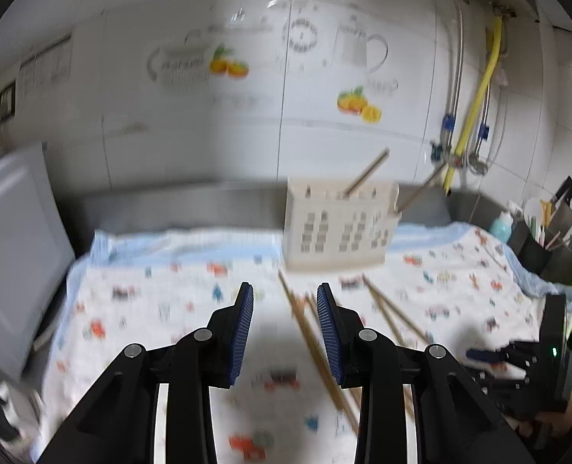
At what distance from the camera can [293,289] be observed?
36.5 cm

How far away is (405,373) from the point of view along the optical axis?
64mm

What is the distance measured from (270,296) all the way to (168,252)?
208mm

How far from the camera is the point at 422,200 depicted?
52.4 cm

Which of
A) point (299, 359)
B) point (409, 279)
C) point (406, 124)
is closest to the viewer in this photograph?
point (299, 359)

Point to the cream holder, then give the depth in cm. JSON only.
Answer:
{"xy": [336, 231], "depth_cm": 35.4}

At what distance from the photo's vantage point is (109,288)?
0.310 m

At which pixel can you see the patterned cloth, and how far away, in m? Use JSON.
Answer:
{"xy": [167, 300], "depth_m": 0.315}

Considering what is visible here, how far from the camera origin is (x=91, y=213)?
1.165 feet

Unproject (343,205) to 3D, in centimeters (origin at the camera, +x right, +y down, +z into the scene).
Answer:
(8.1, -3.7, 32.7)

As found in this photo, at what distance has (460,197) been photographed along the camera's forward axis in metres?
0.552

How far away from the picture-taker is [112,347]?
228 millimetres

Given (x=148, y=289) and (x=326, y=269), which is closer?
(x=148, y=289)

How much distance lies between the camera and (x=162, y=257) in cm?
39.2

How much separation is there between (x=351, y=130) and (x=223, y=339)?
440 mm

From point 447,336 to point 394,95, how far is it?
17.88 inches

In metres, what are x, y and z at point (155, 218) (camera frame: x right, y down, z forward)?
(-0.244, -0.025, 0.397)

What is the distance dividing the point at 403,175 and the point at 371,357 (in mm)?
527
